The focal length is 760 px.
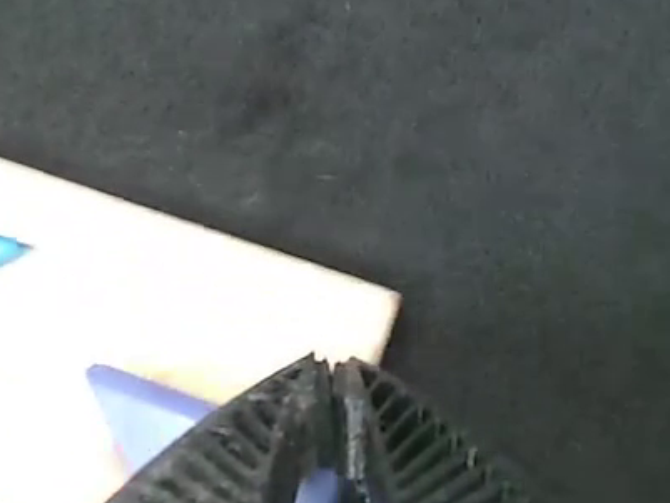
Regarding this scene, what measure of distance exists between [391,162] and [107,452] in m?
0.07

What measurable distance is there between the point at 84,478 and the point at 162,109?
6.6 cm

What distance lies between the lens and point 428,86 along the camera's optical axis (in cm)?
12.6

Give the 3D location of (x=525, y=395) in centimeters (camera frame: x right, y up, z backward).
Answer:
(3.3, -2.5, -13.0)

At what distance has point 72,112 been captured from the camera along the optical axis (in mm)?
131

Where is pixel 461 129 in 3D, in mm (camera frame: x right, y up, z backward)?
(21, 20, -126)

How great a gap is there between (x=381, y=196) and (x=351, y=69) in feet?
0.07

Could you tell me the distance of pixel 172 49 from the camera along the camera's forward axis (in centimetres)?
12.8

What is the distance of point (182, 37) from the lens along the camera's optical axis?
128 millimetres

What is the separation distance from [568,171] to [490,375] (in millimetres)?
37

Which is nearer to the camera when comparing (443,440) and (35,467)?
(443,440)

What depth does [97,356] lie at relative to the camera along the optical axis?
13.5 cm

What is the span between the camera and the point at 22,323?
0.14m

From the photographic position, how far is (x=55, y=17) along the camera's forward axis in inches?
5.08

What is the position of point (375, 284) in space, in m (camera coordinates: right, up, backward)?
(0.007, -0.006, -0.130)

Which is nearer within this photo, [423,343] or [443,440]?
[443,440]

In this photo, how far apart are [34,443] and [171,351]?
0.100 ft

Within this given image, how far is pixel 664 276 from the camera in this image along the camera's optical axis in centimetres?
12.6

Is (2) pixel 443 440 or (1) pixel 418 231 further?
(1) pixel 418 231

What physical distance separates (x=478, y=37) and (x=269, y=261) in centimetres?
5.1

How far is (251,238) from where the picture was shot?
0.13 m
